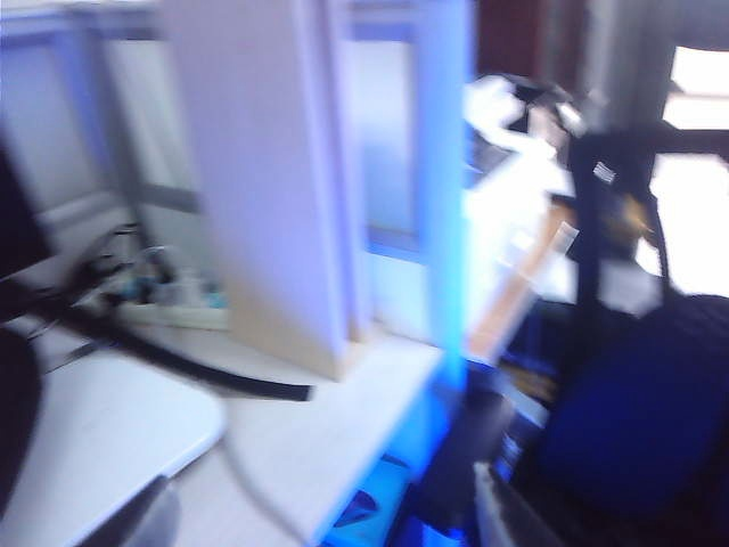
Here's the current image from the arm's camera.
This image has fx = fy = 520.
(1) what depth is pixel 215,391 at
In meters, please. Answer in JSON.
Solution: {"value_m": 0.676}
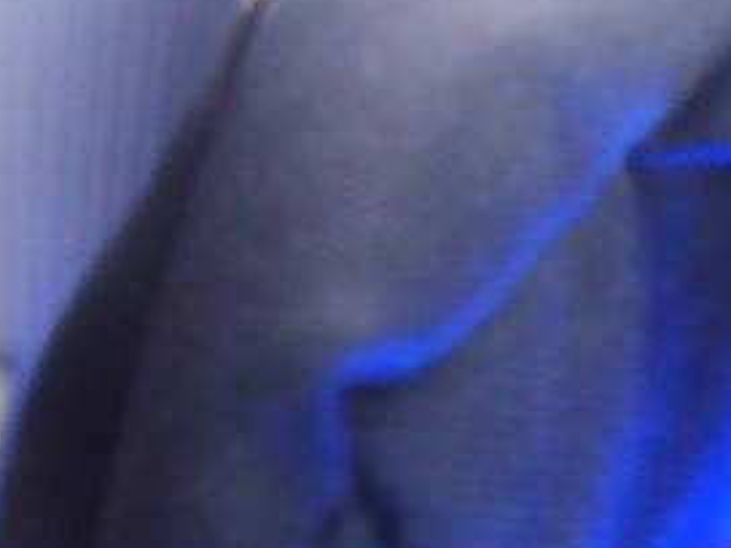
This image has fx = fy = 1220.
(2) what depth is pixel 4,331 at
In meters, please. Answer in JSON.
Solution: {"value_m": 0.201}
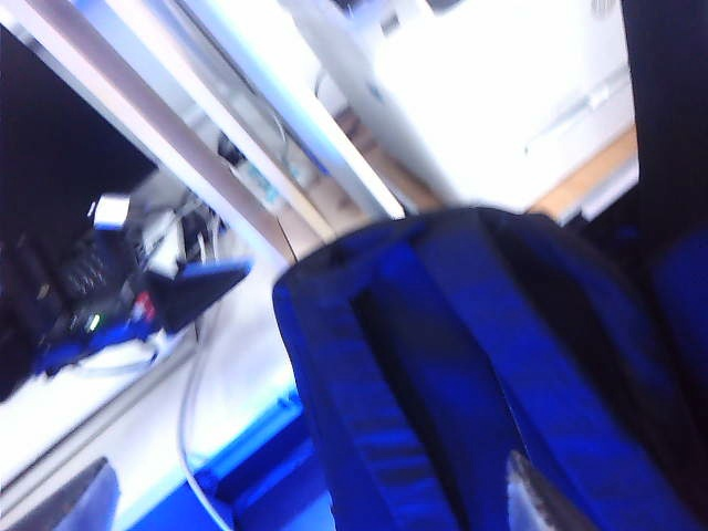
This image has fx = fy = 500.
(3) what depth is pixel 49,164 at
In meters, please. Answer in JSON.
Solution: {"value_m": 0.836}
